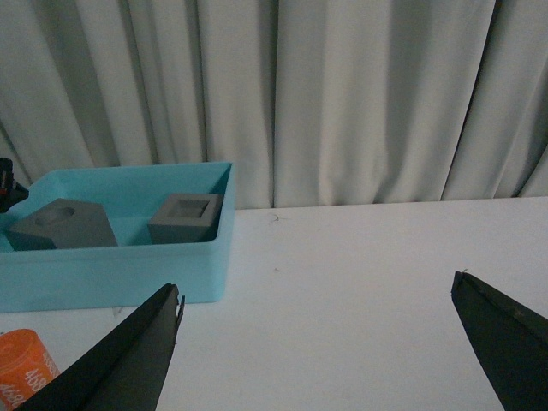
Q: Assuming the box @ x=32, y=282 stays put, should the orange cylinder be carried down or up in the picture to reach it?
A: Up
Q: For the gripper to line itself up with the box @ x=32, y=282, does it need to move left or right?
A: Left
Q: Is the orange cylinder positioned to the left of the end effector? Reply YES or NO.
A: YES
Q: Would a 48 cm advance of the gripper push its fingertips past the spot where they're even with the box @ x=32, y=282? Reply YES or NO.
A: YES
